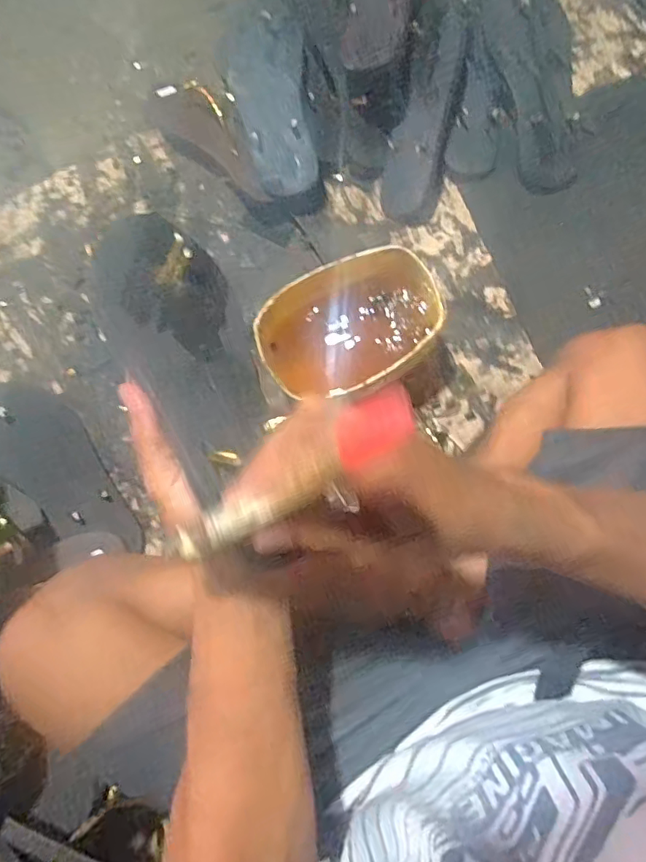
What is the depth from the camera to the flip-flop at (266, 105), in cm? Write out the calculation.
Edges: (256, 7), (281, 201)
Actual size across the view ~ 23.7 cm
Size in the image = sqrt((281 - 256)**2 + (201 - 7)**2) = 196 px
Focal length ~ 540 px
Distance from the camera = focal length * actual size / size in the image = 540 * 23.7 / 196 = 65.3 cm
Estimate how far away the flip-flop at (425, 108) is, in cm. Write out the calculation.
Edges: (453, 8), (400, 224)
Actual size across the view ~ 27.3 cm
Size in the image = sqrt((453 - 400)**2 + (224 - 8)**2) = 222 px
Distance from the camera = focal length * actual size / size in the image = 540 * 27.3 / 222 = 66.4 cm
